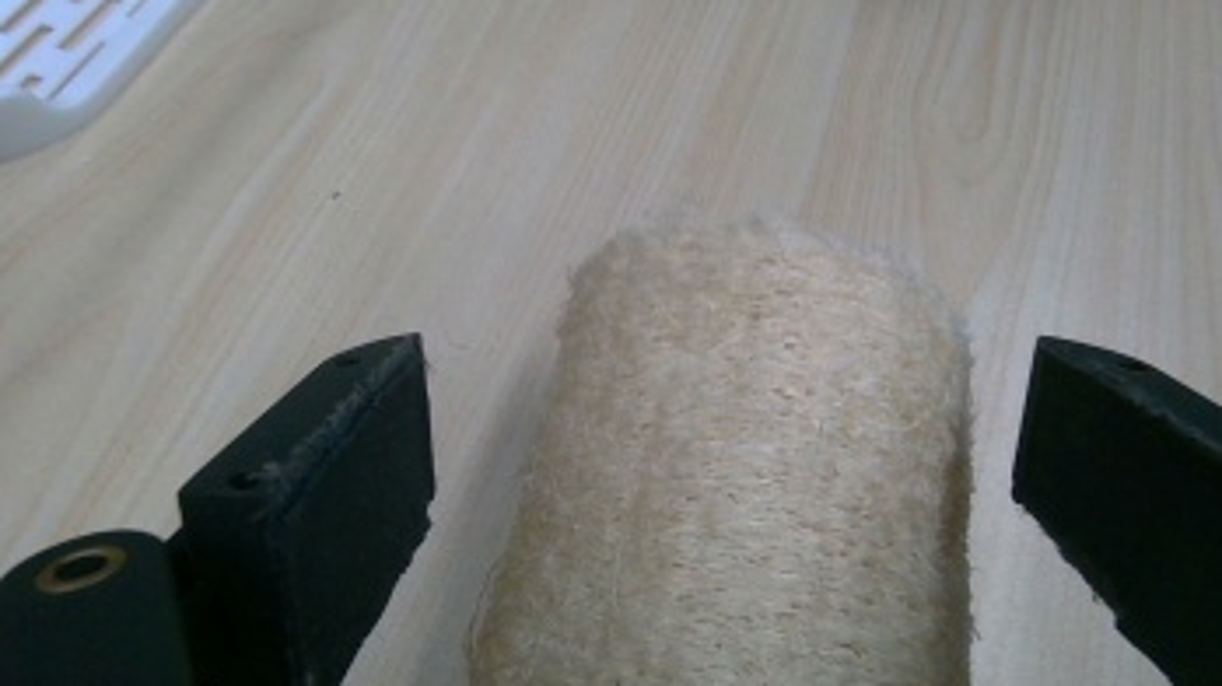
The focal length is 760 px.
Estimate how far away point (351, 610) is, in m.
0.074
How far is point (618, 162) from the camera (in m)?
0.185
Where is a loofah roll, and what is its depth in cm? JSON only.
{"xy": [726, 600], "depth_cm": 8.0}
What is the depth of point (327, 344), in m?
0.158
